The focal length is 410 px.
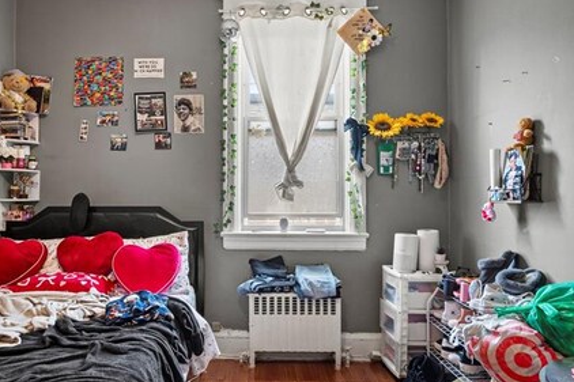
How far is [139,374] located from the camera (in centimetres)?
137

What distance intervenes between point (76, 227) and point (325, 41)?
233 centimetres

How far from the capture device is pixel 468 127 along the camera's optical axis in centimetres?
295

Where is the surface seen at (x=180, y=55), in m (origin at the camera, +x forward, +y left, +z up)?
(3.10, 0.83, 1.05)

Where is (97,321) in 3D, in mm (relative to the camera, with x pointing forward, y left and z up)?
(1848, 908, -624)

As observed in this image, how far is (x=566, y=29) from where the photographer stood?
2.06 metres

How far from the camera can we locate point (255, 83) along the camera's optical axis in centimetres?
320

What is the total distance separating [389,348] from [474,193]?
1201mm

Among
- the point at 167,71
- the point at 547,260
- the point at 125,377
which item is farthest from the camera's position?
the point at 167,71

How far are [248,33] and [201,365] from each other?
235cm

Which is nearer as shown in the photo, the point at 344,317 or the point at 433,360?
the point at 433,360

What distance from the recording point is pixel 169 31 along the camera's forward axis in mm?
3093

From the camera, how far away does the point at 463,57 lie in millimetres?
3034

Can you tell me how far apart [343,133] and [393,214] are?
2.36 ft

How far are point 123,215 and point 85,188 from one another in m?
0.41

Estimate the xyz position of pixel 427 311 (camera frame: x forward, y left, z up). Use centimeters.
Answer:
(275, -89, -78)

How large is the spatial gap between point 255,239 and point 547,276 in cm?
178

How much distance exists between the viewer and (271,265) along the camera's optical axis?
3.07 metres

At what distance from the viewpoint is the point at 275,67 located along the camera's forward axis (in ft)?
10.4

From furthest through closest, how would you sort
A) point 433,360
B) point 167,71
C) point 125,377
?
point 167,71 → point 433,360 → point 125,377

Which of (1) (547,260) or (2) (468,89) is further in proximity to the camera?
(2) (468,89)

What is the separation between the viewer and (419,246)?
293 centimetres

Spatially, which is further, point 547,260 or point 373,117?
point 373,117
